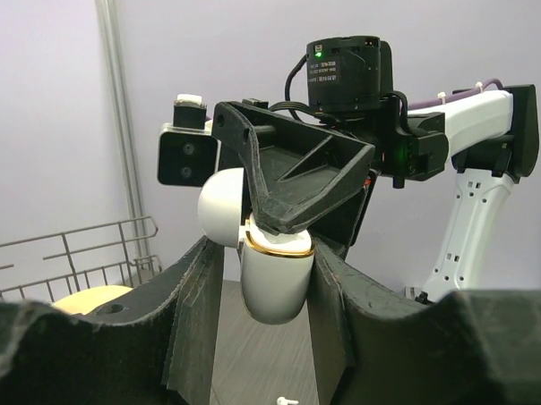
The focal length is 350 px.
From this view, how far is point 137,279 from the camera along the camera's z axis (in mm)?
935

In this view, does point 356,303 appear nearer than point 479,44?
Yes

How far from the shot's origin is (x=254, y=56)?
0.78m

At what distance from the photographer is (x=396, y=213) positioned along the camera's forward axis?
0.77 m

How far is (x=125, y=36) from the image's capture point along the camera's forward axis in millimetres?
868

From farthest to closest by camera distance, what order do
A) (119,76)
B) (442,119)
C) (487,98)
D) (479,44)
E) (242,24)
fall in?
(119,76) → (242,24) → (479,44) → (487,98) → (442,119)

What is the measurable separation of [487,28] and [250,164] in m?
0.69

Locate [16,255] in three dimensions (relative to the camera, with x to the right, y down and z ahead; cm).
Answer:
(-50.3, 10.5, 69.1)

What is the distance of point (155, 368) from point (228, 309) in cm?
74.1

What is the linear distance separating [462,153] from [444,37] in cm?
30.6

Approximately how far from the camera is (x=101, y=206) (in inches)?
34.86

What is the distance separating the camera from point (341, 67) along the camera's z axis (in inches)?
9.69

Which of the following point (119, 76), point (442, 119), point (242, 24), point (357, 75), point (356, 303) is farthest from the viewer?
point (119, 76)

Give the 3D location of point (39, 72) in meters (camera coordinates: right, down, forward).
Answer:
(-0.478, -0.269, 0.720)

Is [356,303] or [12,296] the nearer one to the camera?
[356,303]

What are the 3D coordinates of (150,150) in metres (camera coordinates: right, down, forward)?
(-0.320, -0.138, 0.933)

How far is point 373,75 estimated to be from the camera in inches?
9.92

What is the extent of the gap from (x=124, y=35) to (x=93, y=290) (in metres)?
0.71

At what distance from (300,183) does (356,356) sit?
0.10 metres

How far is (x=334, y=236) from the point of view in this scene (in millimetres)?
205

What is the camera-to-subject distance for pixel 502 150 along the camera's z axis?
1.470 feet

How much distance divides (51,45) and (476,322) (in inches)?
36.47

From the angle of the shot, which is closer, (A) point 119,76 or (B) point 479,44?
(B) point 479,44
